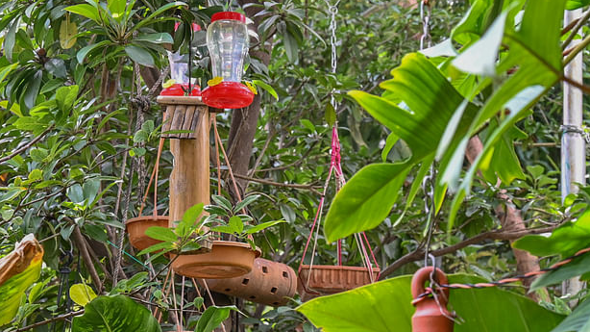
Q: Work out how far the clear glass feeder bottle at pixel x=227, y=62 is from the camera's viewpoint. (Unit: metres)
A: About 2.721 metres
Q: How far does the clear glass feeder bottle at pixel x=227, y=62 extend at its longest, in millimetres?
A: About 182 millimetres
